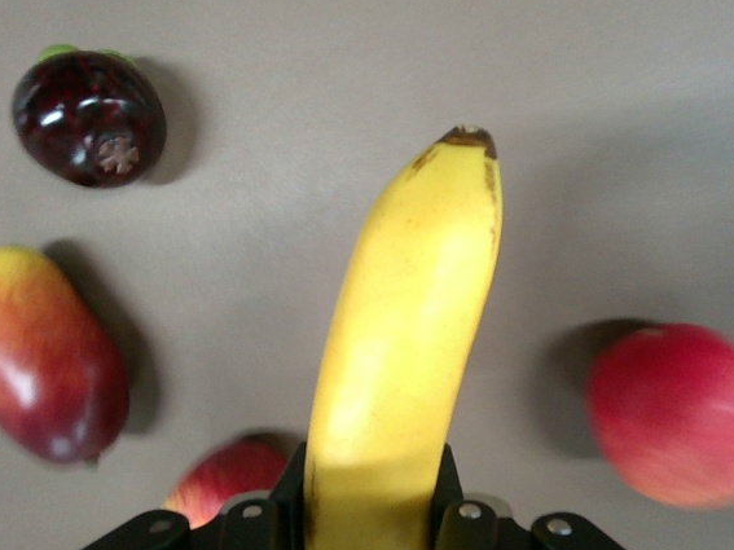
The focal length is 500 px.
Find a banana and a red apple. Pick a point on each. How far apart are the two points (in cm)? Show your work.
Banana: at (421, 267), depth ≈ 11.3 cm
Red apple: at (694, 429), depth ≈ 18.8 cm
Gap in the image plane ≈ 12.0 cm
Depth gap = 18.8 - 11.3 = 7.5 cm
Distance = √(gap in the image plane² + depth gap²) = √(12.0² + 7.5²) = 14.2 cm
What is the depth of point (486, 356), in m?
0.264
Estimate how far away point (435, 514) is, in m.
0.126
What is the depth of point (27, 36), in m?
0.250
